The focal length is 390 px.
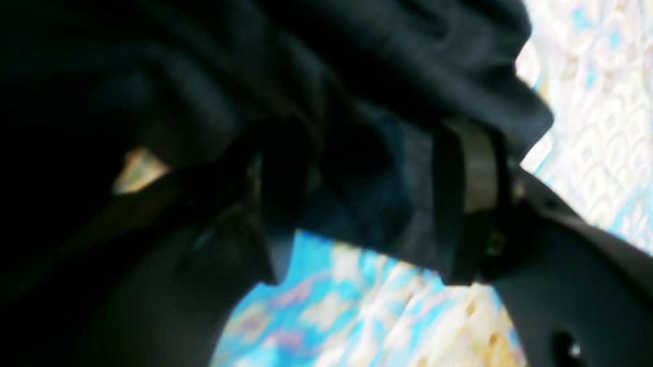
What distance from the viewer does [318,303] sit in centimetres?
13.2

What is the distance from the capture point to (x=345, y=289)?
0.136 meters

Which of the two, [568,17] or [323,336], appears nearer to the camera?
[323,336]

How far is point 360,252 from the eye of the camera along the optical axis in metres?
0.134

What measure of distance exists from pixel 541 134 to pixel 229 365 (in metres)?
0.156

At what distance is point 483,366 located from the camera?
0.189m

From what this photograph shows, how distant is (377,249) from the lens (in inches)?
5.35

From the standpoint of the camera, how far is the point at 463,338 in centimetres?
17.6

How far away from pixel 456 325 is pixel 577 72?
0.135 m

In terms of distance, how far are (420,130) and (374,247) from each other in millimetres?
44

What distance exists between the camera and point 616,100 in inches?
7.74

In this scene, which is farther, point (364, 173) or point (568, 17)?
point (568, 17)

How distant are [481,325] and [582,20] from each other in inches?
6.10

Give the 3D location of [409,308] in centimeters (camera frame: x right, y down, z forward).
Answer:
(3.4, 5.0, 15.4)

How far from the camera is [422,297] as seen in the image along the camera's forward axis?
0.511ft

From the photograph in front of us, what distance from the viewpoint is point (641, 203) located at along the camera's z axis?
247mm

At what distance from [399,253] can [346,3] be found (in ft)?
0.284

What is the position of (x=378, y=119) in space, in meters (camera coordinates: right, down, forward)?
(0.016, -0.020, 0.116)

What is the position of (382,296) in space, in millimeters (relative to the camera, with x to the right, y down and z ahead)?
(22, 42, 145)

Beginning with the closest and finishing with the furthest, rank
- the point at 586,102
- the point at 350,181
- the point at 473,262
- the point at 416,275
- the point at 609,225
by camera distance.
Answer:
the point at 473,262
the point at 350,181
the point at 416,275
the point at 586,102
the point at 609,225

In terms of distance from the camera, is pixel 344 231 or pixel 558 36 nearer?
pixel 344 231

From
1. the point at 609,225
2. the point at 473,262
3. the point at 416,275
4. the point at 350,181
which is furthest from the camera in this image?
the point at 609,225

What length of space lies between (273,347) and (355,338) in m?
0.032
